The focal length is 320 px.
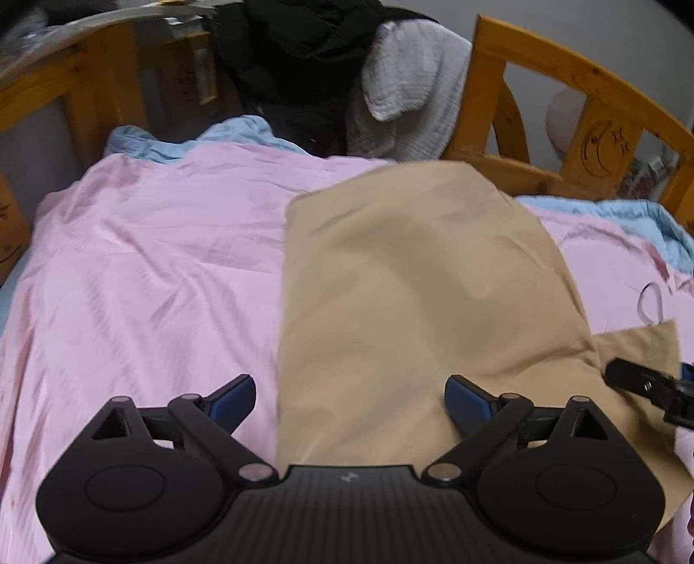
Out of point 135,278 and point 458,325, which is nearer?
point 458,325

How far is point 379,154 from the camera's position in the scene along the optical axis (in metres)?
0.781

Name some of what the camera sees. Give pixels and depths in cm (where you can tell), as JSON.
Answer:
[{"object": "white towel", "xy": [412, 82], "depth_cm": 62.3}, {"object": "black jacket", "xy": [299, 57], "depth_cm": 46.1}, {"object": "pink bed sheet", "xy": [152, 269], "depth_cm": 21.8}, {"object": "tan garment", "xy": [412, 277], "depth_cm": 17.0}, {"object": "light blue blanket", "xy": [628, 221]}]

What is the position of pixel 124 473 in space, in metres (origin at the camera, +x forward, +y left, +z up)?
(0.048, 0.048, -0.037)

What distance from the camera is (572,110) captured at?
1.332 metres

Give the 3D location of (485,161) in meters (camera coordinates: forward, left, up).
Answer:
(0.397, -0.186, 0.191)

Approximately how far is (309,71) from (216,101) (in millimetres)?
314

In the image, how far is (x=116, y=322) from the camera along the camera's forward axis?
18.4 cm

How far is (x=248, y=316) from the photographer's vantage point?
220mm

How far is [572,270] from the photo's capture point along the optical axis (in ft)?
1.014

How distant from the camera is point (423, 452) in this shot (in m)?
0.117

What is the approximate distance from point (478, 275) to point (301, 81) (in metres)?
0.580

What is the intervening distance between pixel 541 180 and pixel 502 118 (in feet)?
1.356

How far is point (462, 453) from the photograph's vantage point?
6.6 cm

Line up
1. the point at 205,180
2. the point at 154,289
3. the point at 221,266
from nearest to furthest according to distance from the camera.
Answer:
the point at 154,289, the point at 221,266, the point at 205,180

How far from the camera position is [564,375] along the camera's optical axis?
0.164 m

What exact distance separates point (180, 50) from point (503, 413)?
2.533ft

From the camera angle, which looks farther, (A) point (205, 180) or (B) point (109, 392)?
(A) point (205, 180)
